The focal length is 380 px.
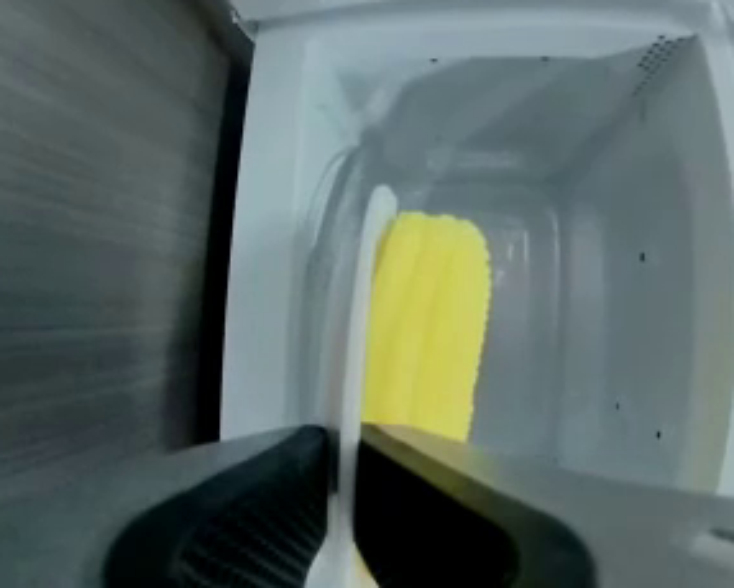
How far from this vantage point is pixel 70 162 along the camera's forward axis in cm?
8.9

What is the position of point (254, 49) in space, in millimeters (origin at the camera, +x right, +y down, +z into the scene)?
(-52, -114, 154)

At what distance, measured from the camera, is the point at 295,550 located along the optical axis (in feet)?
0.308

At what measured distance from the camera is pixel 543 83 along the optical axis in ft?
0.674

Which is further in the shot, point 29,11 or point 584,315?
point 584,315

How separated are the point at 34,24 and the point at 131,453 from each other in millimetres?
141

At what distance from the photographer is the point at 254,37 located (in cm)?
15.0

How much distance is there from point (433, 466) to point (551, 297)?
339 millimetres

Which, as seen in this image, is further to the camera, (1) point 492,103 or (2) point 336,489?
(1) point 492,103

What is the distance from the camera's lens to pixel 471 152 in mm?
341

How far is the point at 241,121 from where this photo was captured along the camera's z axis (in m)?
0.173

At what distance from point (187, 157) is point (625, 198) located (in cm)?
26.9

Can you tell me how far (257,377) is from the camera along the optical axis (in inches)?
5.95

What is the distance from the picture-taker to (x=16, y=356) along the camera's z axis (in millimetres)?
80

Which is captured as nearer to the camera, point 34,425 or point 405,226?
point 34,425

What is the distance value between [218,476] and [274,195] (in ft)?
0.361

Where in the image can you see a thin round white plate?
(346, 315)

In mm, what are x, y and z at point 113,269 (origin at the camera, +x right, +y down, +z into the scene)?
(-83, -6, 112)
